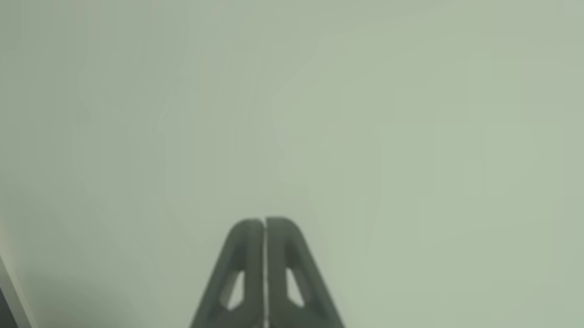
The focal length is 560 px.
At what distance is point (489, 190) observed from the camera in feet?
2.358

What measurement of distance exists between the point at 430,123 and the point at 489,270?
25.6 cm

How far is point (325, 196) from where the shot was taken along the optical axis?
0.732 m

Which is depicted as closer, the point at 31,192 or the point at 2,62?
the point at 2,62

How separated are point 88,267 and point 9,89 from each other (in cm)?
28.5

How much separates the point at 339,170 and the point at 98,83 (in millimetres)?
314

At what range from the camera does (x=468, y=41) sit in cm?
62.4

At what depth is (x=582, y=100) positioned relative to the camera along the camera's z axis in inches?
25.75

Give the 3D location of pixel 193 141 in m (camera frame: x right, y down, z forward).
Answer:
(-0.122, -0.029, 0.697)

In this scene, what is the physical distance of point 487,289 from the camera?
803 mm

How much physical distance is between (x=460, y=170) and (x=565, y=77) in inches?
6.25

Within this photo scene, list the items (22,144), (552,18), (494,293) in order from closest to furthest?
(552,18) < (22,144) < (494,293)

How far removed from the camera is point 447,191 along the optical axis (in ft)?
2.371

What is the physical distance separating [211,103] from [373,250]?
0.303 metres

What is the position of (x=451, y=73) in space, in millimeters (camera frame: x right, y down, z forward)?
(183, -104, 643)

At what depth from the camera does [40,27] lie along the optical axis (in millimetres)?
628

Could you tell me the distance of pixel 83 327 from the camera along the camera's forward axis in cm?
87.3

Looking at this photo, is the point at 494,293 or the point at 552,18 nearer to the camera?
the point at 552,18

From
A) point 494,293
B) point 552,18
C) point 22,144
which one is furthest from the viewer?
point 494,293

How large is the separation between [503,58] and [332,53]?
191mm

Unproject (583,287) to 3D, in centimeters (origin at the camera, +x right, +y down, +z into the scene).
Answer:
(42.0, 17.8, 79.4)

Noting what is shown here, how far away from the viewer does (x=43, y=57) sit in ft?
2.119

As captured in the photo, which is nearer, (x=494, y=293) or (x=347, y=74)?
(x=347, y=74)
